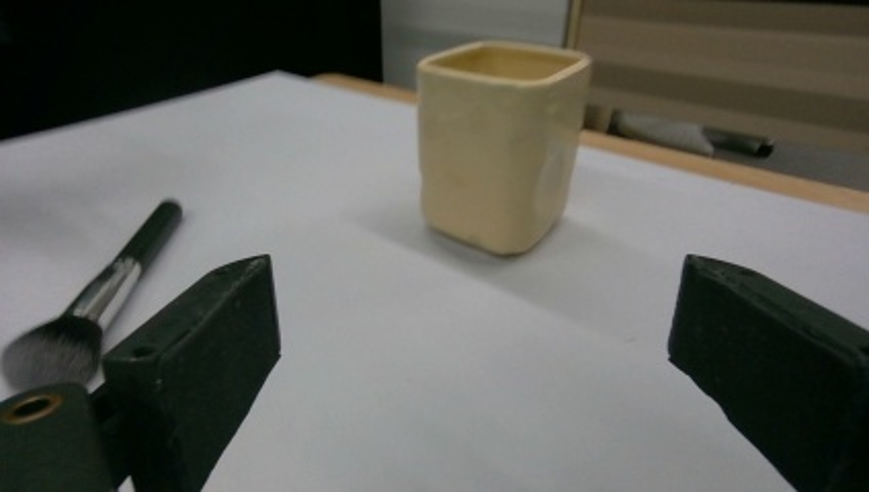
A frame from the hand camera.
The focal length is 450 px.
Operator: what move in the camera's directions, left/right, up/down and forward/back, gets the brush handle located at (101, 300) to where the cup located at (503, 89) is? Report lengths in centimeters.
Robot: right by 21 cm, then up by 11 cm, then back by 2 cm
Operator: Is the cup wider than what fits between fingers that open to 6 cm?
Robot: yep
